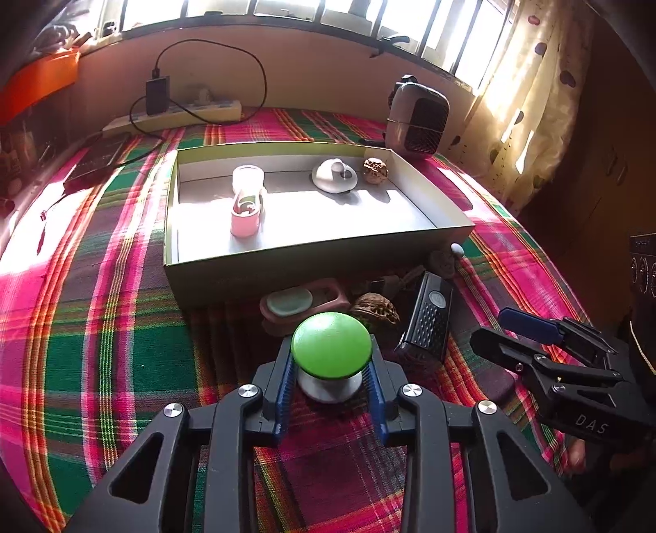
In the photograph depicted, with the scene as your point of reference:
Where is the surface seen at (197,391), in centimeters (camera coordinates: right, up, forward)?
(-6.3, -5.5, 10.2)

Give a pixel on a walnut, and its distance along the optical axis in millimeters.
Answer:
[375, 170], 248 millimeters

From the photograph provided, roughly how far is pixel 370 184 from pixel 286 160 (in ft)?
0.318

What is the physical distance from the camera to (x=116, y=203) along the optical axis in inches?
6.57

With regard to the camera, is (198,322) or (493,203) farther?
(493,203)

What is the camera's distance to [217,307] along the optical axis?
0.133 meters

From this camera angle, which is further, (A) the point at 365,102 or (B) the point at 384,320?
(A) the point at 365,102

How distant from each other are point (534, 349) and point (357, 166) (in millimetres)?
255

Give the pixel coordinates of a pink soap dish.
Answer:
(301, 301)

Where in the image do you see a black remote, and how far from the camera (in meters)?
[429,324], 0.132 meters

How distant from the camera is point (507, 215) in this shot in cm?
36.4

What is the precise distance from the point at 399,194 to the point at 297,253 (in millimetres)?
190

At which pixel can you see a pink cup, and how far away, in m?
[245, 213], 0.170 m

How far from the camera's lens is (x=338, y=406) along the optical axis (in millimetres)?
114

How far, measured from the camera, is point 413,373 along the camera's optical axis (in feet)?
0.440

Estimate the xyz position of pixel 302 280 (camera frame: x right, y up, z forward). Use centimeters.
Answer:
(-1.5, -0.1, 14.9)

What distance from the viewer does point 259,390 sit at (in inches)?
2.97

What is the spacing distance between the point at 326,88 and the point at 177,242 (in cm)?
51.5

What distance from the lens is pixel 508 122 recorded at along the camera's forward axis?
507mm

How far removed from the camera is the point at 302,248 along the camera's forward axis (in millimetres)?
129

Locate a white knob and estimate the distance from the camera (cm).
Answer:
(334, 176), 22.7 cm

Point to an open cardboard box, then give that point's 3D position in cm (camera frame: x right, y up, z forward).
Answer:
(287,263), at (-2.1, 0.8, 13.2)
